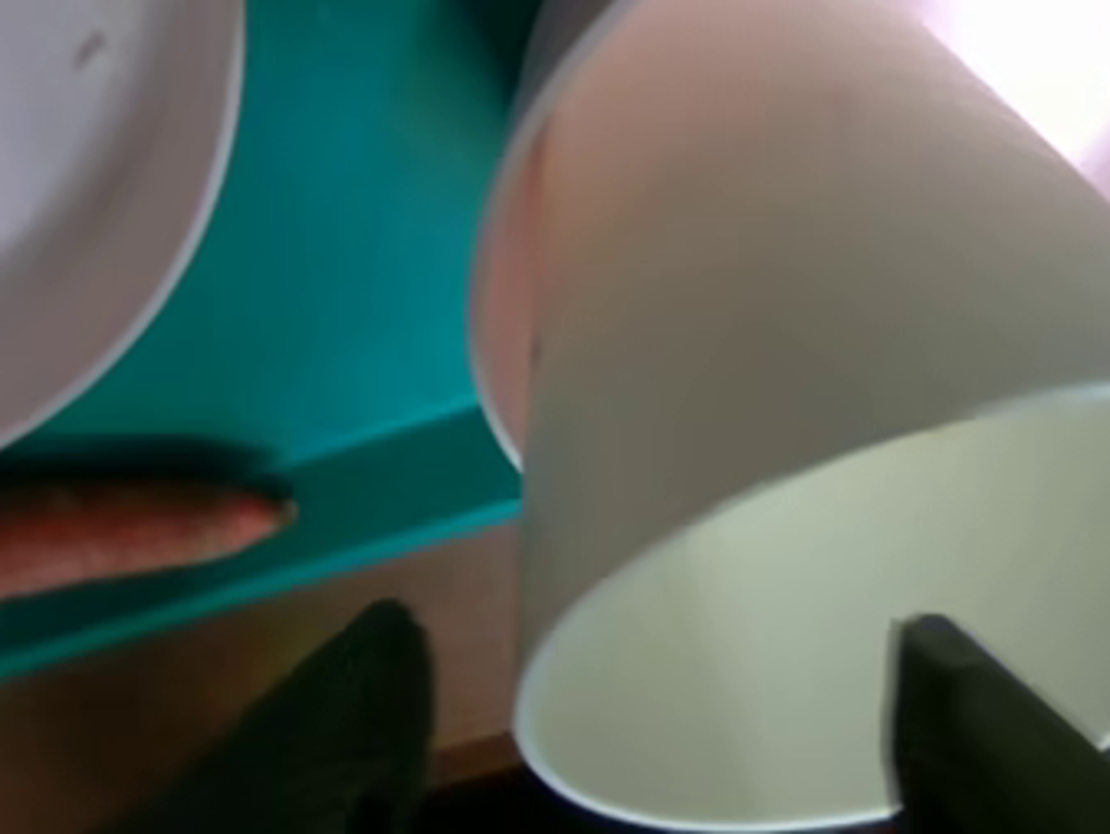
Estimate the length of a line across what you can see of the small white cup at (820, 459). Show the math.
Actual span ≈ 7.4 cm
Edges: (526, 754), (1092, 188)
Span in the image = √((1092 − 526)² + (754 − 188)²) = 800 px
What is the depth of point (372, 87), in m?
0.146
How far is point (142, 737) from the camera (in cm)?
24.9
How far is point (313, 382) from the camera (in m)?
0.182
